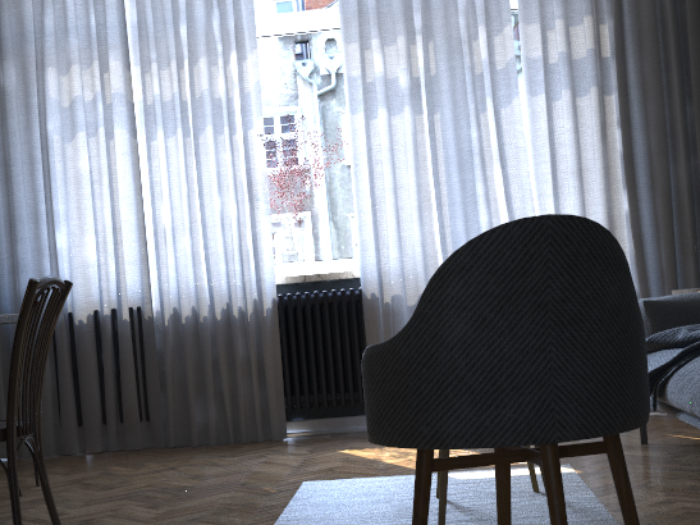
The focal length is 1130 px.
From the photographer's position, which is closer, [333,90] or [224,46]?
[224,46]

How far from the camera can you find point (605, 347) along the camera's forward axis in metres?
2.32

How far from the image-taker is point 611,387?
2330mm

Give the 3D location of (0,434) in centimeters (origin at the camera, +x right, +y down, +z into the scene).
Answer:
(-98, 48, 312)

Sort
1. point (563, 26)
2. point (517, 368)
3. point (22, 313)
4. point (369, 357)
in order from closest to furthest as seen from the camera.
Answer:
1. point (517, 368)
2. point (369, 357)
3. point (22, 313)
4. point (563, 26)

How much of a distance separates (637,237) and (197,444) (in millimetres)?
2432

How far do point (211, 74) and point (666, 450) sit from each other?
9.54 feet

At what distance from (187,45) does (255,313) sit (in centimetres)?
141

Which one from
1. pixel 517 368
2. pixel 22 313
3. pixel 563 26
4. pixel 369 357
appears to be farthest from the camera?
pixel 563 26

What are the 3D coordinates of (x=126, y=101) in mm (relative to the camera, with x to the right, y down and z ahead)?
(-1160, -829, 5881)

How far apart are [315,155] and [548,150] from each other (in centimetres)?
119

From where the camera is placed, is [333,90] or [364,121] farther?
[333,90]

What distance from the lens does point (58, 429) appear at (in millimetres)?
5878

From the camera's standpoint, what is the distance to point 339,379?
577 centimetres

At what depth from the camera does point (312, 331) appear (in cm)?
583

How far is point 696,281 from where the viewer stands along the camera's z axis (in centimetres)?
558

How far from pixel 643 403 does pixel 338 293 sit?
11.4 ft

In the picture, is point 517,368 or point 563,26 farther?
point 563,26

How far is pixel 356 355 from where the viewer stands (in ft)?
18.9

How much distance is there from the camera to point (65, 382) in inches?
230

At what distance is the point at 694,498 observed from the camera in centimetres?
341

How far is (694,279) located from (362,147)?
5.74ft

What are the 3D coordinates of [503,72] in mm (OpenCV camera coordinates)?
(757, -936, 5686)
